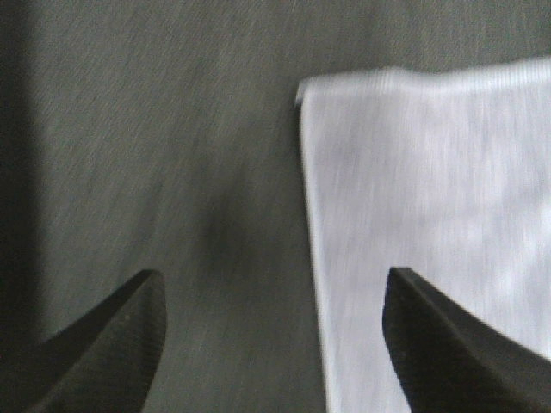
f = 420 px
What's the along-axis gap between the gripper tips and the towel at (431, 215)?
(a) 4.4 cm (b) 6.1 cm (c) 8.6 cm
c

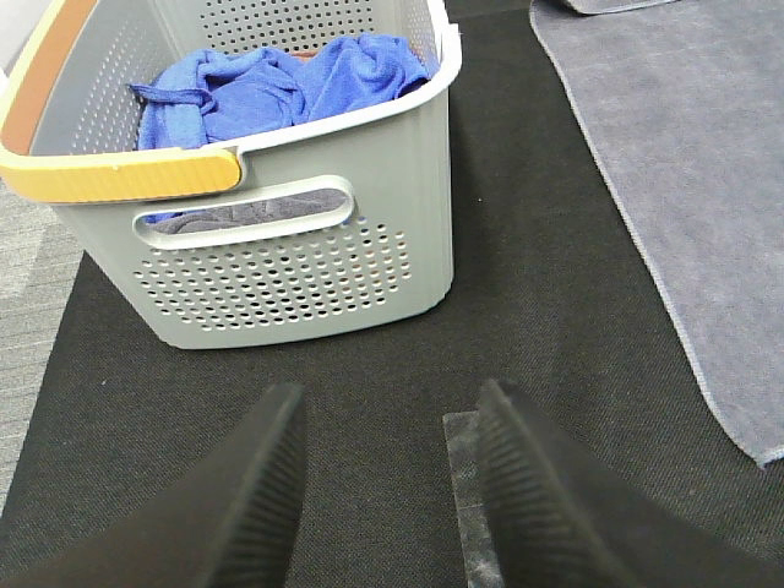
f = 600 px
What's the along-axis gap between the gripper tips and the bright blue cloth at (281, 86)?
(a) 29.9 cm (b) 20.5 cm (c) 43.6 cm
c

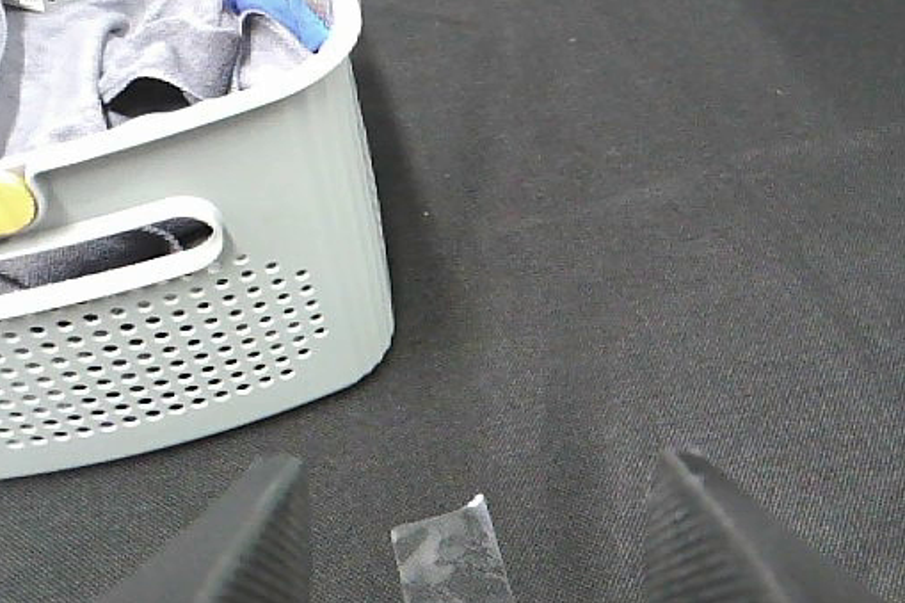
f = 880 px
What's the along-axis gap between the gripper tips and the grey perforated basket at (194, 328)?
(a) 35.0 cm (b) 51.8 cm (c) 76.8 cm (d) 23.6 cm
d

